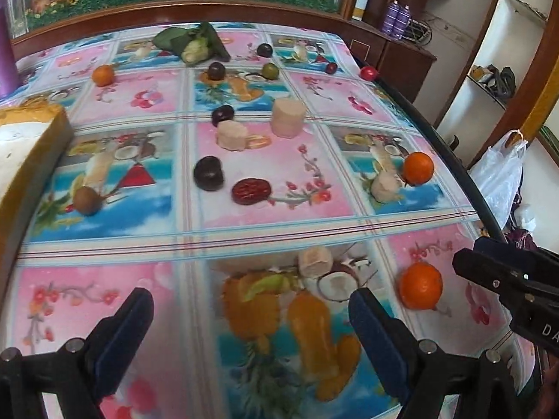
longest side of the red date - 0.03 m
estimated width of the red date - 0.02 m
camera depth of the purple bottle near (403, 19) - 0.89 m
